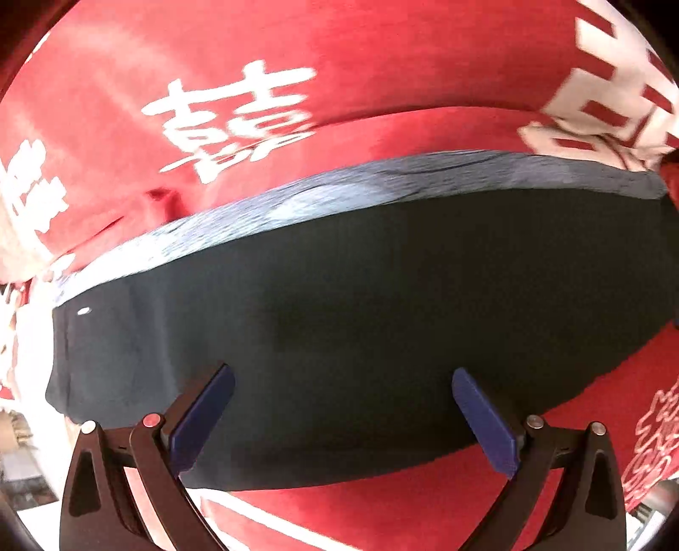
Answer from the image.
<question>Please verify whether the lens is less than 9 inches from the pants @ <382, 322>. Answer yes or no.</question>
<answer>Yes.</answer>
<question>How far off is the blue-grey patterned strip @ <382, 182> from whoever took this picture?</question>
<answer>It's roughly 5.8 inches from the lens.</answer>
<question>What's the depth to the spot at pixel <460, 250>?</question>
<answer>Approximately 5.3 inches.</answer>
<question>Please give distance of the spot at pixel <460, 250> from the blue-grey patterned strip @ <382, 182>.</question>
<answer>It comes to 2.4 inches.</answer>
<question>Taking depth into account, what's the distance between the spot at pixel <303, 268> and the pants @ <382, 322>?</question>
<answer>2.1 inches</answer>
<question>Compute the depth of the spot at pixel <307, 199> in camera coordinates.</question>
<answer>I'd say 6.1 inches.</answer>
